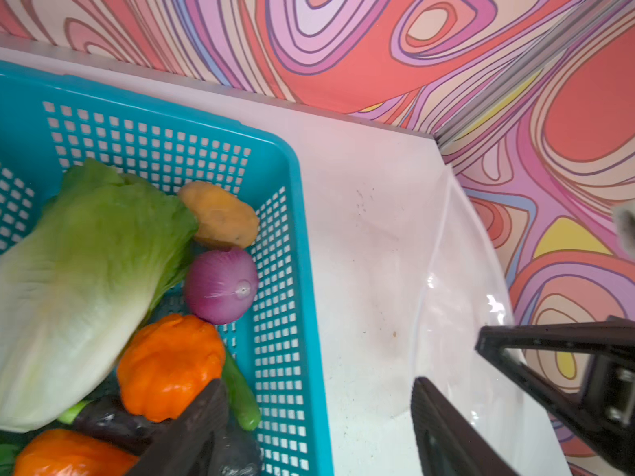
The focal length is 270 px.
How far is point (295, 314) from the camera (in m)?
0.249
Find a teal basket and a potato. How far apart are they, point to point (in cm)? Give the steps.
Teal basket: pixel (293, 169), depth ≈ 29.3 cm
Potato: pixel (222, 216), depth ≈ 28.3 cm
Offset in the image plane ≈ 8.7 cm
Depth offset = 29.3 - 28.3 = 1.0 cm
Straight-line distance = √(offset in the image plane² + depth offset²) = √(8.7² + 1.0²) = 8.8 cm
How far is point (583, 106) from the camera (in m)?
0.501
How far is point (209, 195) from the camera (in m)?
0.283
